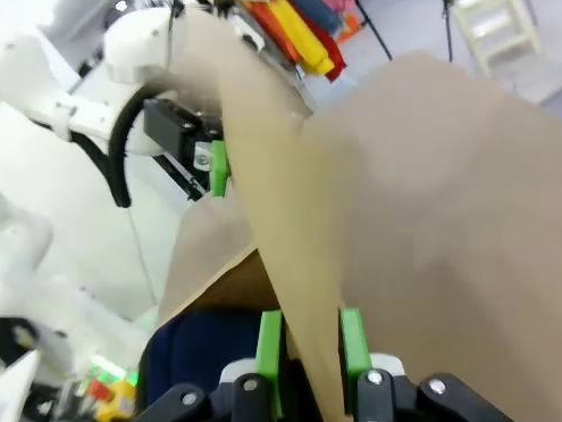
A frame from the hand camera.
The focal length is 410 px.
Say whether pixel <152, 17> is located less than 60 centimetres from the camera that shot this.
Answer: yep
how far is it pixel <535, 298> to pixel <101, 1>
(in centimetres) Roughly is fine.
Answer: I get 630 centimetres.
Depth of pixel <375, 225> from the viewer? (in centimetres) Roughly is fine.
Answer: About 44 centimetres from the camera.
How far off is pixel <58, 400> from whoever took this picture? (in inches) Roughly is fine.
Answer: Depth: 34 inches.
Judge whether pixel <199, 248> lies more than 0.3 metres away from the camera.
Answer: yep
